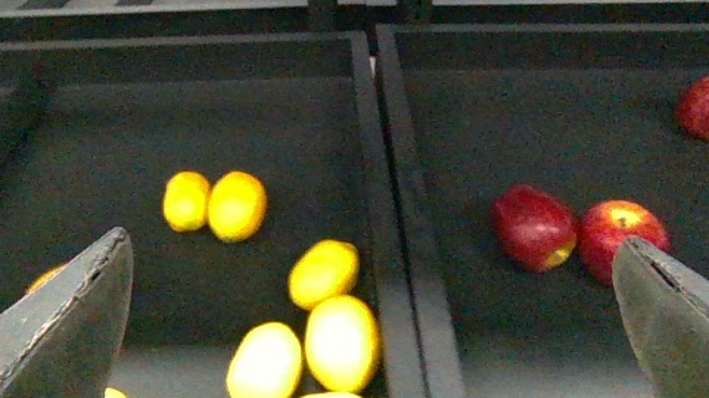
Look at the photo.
The lemon seen at (263,366): still ahead of the fingertips after they advance 0.5 meters in the direction they face? Reply YES or NO.

NO

In the gripper's own frame, what's the up/down move from the current aim to the lemon seen at (263,366) in m?

The vertical component of the lemon seen at (263,366)'s offset from the gripper axis, in the wrist image, is 0.349 meters down.

My fingers vs the lemon seen at (263,366): how far apart, left to right in m?

Laterally, the lemon seen at (263,366) lies away from the gripper tips by 0.060 meters to the left.

